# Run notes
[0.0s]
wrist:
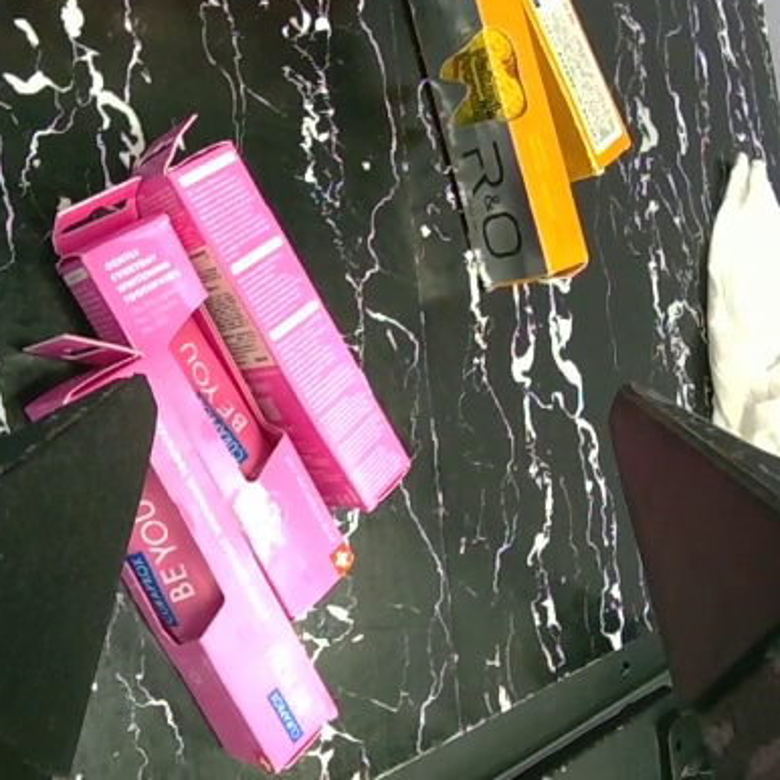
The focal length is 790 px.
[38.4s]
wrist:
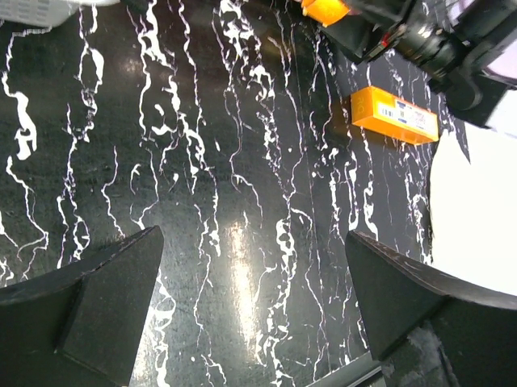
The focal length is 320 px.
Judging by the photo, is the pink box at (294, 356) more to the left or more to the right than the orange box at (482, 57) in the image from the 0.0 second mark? left
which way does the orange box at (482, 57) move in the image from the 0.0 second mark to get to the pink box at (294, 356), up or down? down
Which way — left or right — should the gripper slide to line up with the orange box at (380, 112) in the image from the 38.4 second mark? right
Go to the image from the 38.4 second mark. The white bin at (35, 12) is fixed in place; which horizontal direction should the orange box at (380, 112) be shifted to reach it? left
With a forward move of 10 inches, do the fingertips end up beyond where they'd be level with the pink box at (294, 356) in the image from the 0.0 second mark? yes
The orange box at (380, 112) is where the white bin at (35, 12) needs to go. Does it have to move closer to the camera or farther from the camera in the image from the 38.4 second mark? farther
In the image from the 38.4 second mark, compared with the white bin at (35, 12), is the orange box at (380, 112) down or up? down
